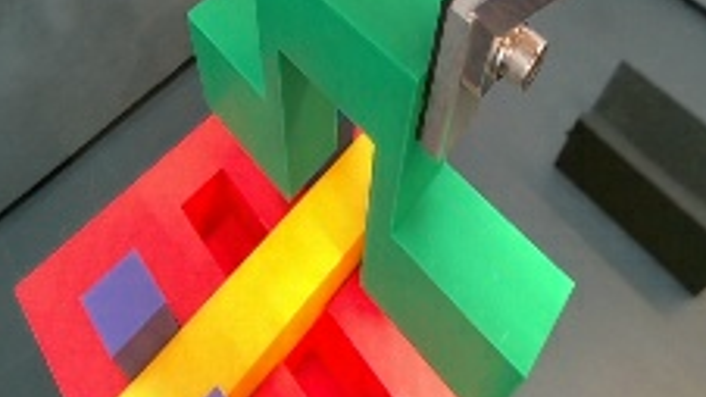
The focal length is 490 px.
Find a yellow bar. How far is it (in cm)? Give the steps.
Pixel: (248, 326)
Endpoints: (223, 289), (292, 348)
Size in the image = √((292 − 223)² + (348 − 289)²) = 91 px
Actual size ≈ 4.7 cm
Distance = focal length × actual size ÷ size in the image = 490 × 4.7 ÷ 91 = 25.3 cm
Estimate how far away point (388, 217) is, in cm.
16.5
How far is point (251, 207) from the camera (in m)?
0.32
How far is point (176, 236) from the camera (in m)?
0.31
